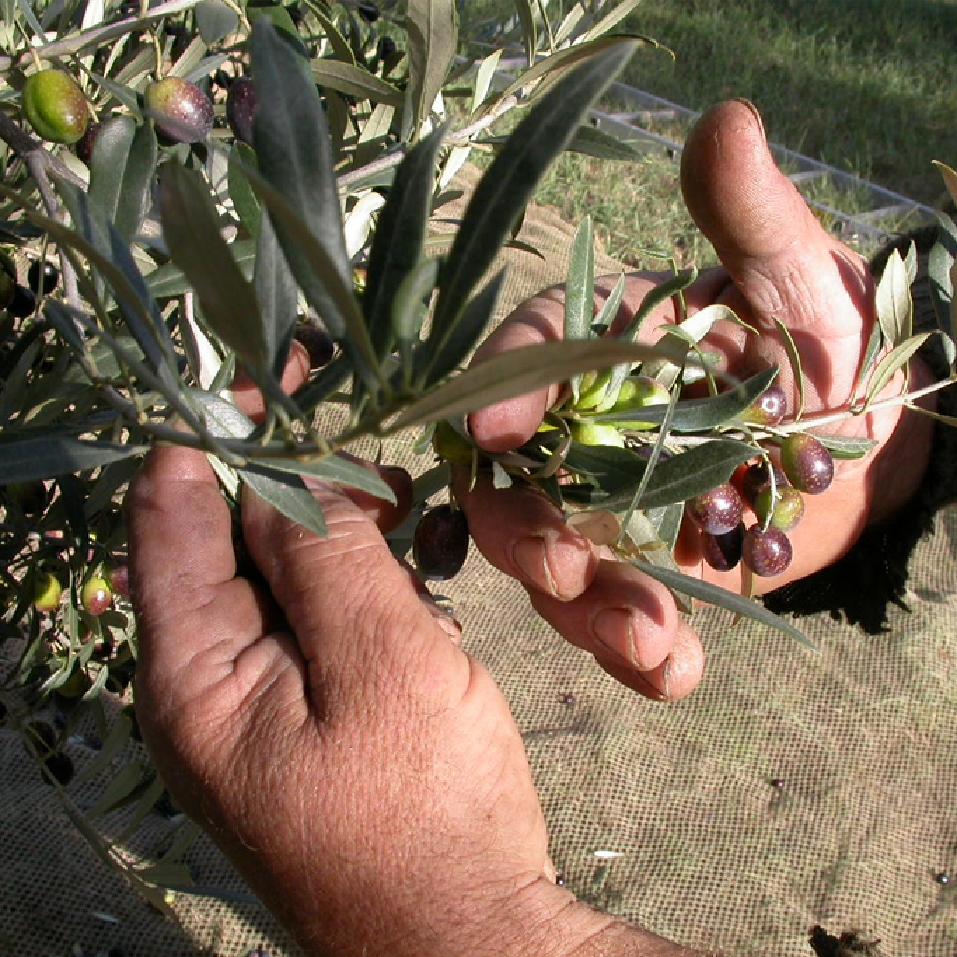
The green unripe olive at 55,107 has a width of 14 millimeters.
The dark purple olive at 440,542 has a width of 15 millimeters.
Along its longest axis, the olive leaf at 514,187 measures 64 millimeters.
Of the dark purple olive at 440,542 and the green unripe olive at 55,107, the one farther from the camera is the dark purple olive.
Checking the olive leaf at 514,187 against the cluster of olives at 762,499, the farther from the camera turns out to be the cluster of olives.
